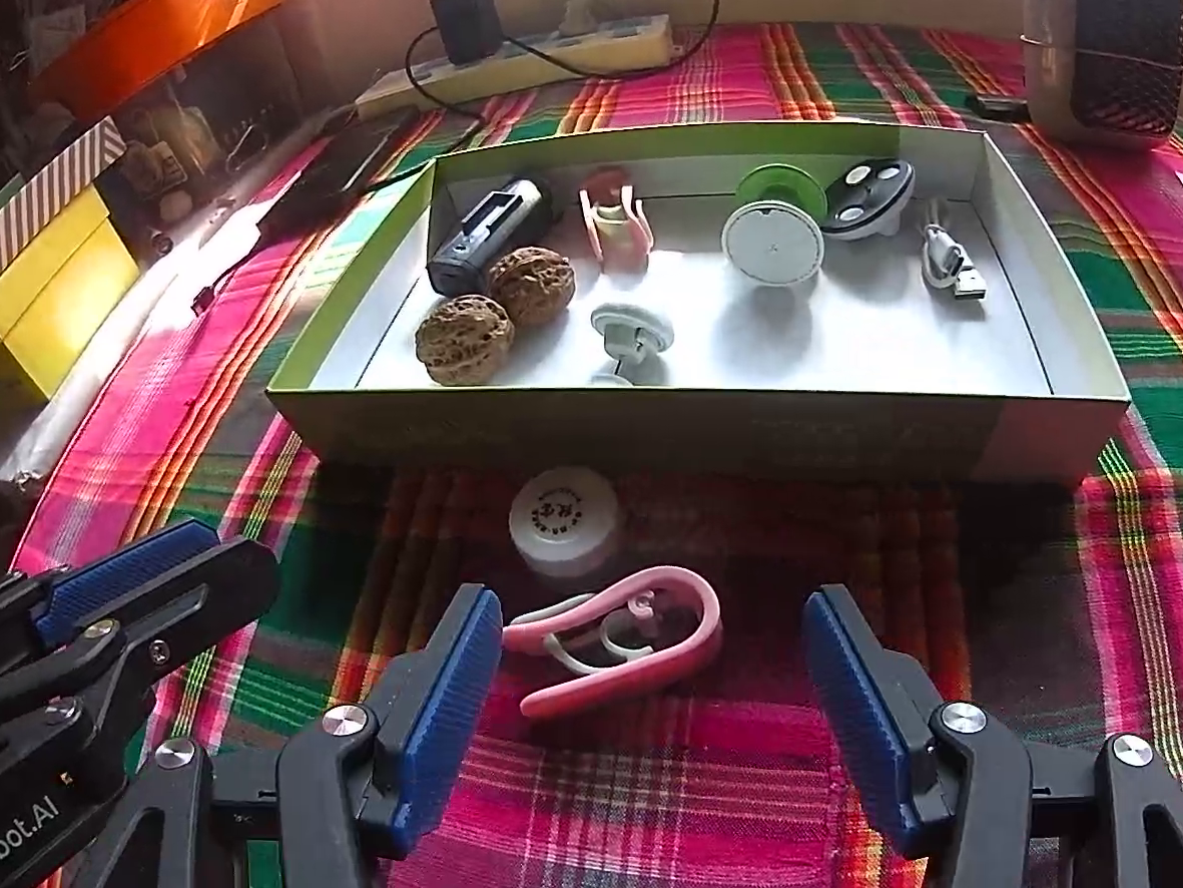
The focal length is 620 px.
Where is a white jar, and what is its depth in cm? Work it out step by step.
Location: (563, 522)
Opposite edges: (508, 522), (620, 522)
Size in the image = 620 - 508 = 112 px
Physical size ≈ 2.7 cm
Distance from the camera = focal length * physical size / size in the image = 620 * 2.7 / 112 = 14.9 cm
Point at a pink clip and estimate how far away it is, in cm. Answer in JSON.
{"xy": [615, 647], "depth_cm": 12.7}
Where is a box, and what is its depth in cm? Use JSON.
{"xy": [701, 436], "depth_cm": 14.9}
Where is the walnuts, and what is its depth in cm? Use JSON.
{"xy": [489, 312], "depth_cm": 18.5}
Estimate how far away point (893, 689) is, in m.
0.08
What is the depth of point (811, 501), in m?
0.16
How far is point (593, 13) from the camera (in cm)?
45.8
